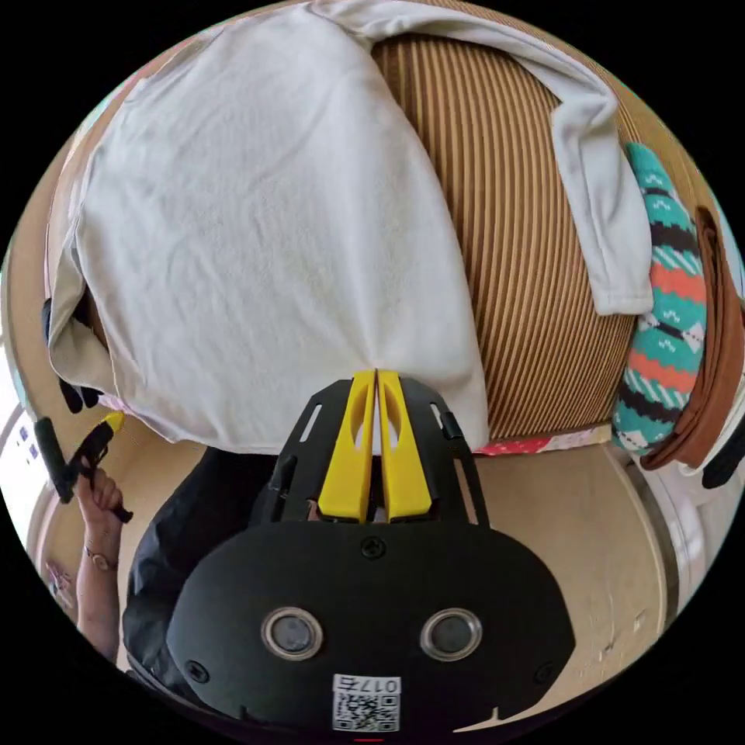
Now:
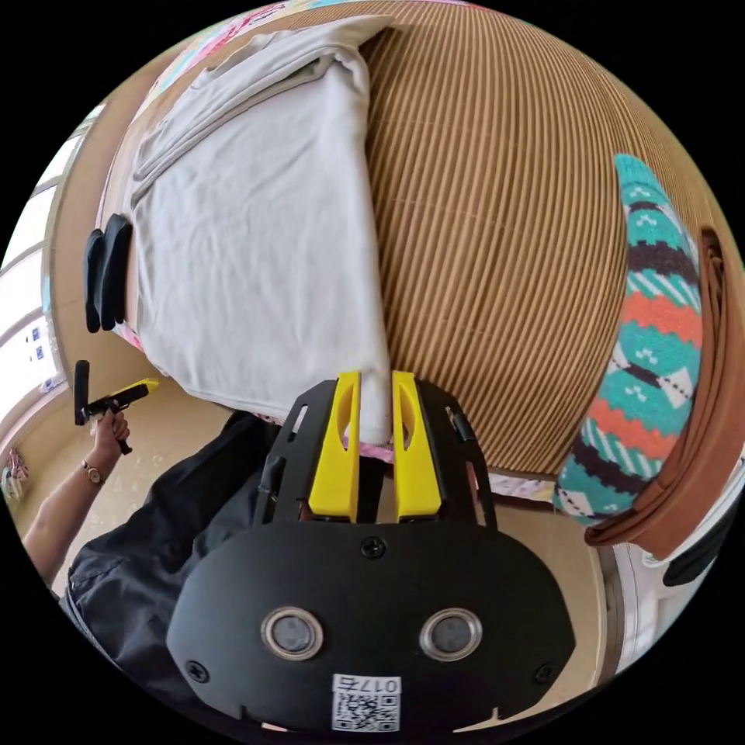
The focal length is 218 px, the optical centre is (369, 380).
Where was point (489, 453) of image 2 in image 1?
[559, 418]
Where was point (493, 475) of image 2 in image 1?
[560, 437]
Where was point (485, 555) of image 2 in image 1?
on the gripper
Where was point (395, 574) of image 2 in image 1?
on the gripper
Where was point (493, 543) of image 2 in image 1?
on the gripper
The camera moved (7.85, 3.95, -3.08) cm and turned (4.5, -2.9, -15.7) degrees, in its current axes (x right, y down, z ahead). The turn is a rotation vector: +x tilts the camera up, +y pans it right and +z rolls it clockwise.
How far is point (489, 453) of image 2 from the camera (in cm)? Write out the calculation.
In image 1: (559, 418)
Lens distortion: too large to triangulate
Estimated depth ≈ 20.9 cm
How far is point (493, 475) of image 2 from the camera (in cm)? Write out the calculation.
In image 1: (560, 437)
Lens distortion: too large to triangulate
Estimated depth ≈ 22.0 cm
